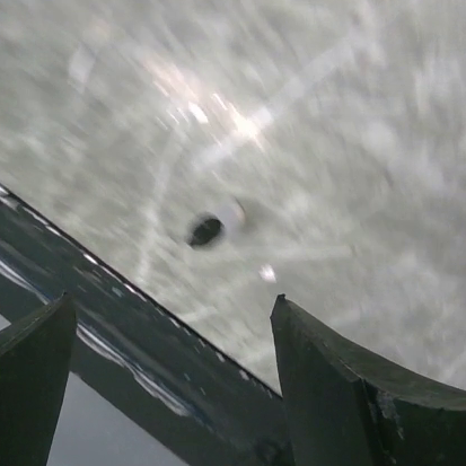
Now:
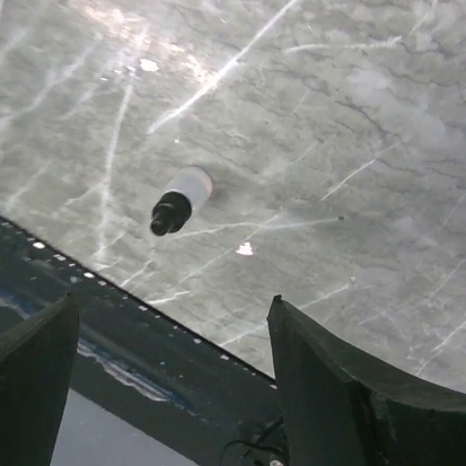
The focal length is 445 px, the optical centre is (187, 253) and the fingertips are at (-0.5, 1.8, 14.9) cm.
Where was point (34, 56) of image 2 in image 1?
[108, 103]
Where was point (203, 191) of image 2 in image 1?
[236, 218]
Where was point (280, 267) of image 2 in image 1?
[298, 292]
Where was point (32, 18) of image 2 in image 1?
[110, 73]
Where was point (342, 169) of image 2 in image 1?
[355, 208]
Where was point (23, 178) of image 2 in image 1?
[85, 200]
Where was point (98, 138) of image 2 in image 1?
[152, 171]
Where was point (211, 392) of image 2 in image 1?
[229, 408]
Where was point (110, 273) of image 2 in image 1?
[148, 288]
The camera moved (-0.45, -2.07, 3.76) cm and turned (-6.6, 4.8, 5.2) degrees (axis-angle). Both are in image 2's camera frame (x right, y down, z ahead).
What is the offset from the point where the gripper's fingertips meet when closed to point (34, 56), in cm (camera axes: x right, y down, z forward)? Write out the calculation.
In image 1: (108, 103)
Lens distortion: small, but the parallax is too slight for a reliable depth
Depth by eye ≈ 22.9 cm
Right of the camera = (x − centre x) × depth / focal length = (34 − 187) × 22.9 / 445 = -7.9 cm
Down from the camera = (y − centre y) × depth / focal length = (56 − 253) × 22.9 / 445 = -10.1 cm
Offset = (right, down, depth) − fingertips = (-7.9, -10.1, 22.9) − (-0.5, 1.8, 14.9) = (-7.4, -11.9, 8.0) cm
Between the fingers? no
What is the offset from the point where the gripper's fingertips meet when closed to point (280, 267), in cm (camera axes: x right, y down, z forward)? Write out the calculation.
In image 1: (298, 292)
Lens distortion: small
Without the rotation = (298, 292) rotated by (6.6, -4.8, -5.2) degrees = (260, 232)
Shift in y = 232 − 267 = -35 px
Pixels from centre = 232 − 253 = -21 px
Depth = (focal length × move down − pixels from centre × move ahead) / shift = (445 × (-2.07) − (-21) × 3.76) / (-35) = (-921.15 − (-78.96)) / (-35) = -842.19 / (-35) = 24.1 cm
Right of the camera = (x − centre x) × depth / focal length = (280 − 187) × 24.1 / 445 = 5.0 cm
Down from the camera = (y − centre y) × depth / focal length = (267 − 253) × 24.1 / 445 = 0.8 cm
Offset = (right, down, depth) − fingertips = (5.0, 0.8, 24.1) − (-0.5, 1.8, 14.9) = (5.5, -1.0, 9.2) cm
Between the fingers? no
